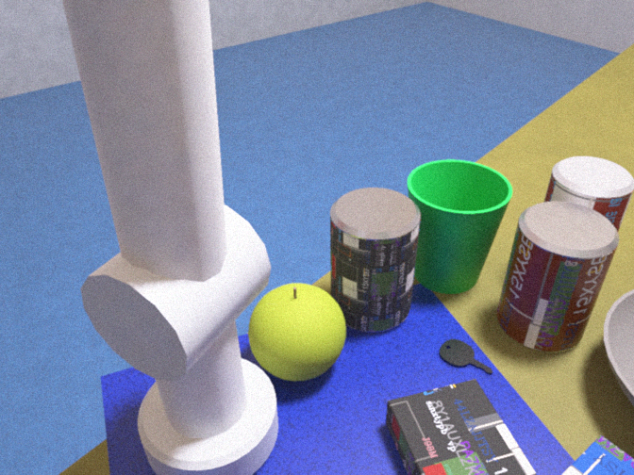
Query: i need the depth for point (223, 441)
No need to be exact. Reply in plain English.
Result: About 37 cm.
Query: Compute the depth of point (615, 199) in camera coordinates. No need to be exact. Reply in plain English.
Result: Its depth is about 45 cm.
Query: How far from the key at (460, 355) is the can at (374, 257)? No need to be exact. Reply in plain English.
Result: About 12 cm apart.
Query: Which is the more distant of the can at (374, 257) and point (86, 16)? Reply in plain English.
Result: The can at (374, 257) is further.
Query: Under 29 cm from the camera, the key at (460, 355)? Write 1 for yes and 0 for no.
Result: 0
